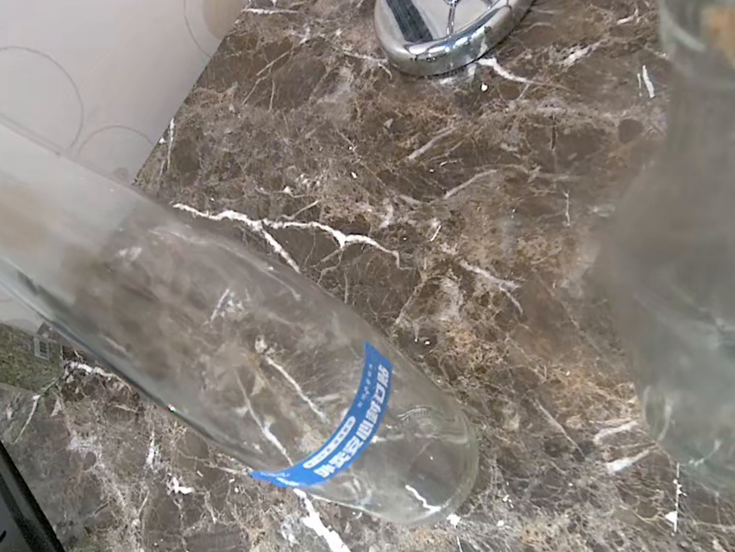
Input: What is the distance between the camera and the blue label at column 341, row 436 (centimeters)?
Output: It's 18.8 cm away.
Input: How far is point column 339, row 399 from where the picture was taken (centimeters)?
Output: Depth: 18.6 cm.
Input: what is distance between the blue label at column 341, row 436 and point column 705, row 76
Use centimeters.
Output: Around 14.3 cm.
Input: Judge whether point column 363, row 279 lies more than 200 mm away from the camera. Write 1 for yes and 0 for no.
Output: 1
